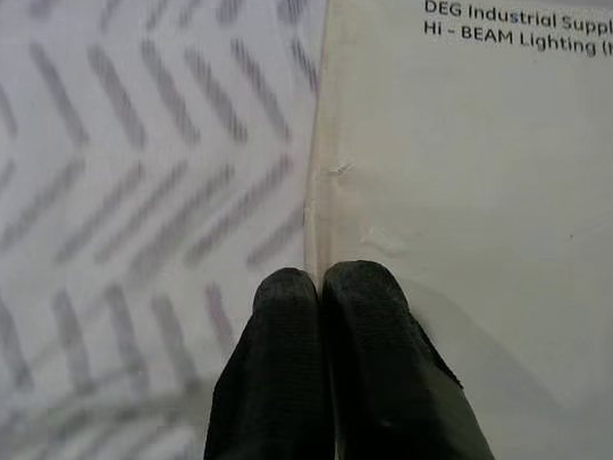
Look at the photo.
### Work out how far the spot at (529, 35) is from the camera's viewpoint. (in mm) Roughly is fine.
125 mm

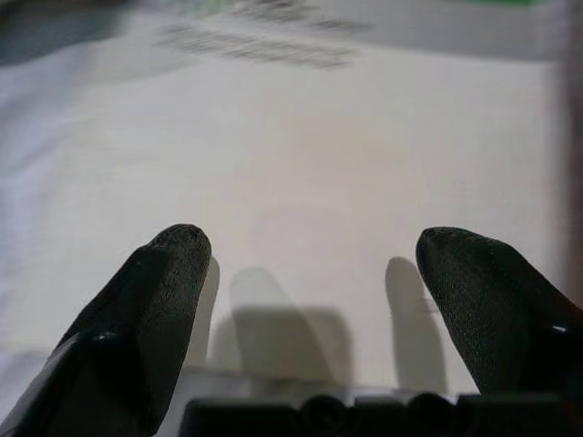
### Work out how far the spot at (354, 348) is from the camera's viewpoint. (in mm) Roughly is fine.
126 mm

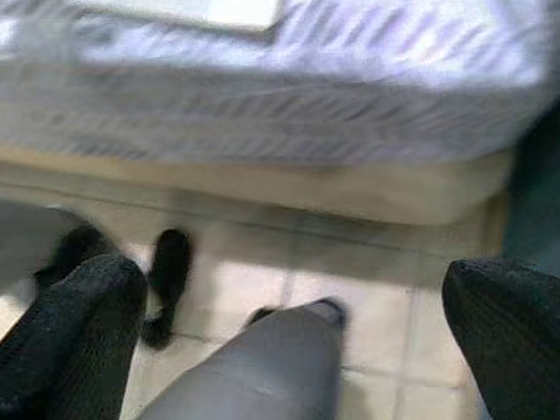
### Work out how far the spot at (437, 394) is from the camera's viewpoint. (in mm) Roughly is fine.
712 mm

